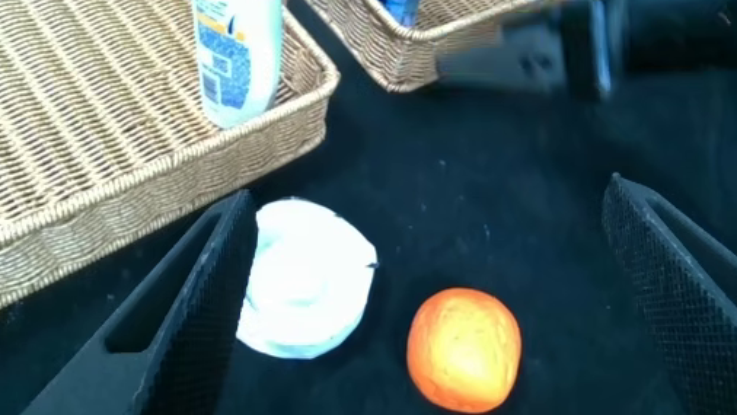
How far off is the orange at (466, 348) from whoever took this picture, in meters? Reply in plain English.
The depth of the orange at (466, 348) is 0.271 meters.
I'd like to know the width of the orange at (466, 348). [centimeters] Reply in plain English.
The orange at (466, 348) is roughly 6.8 centimeters across.
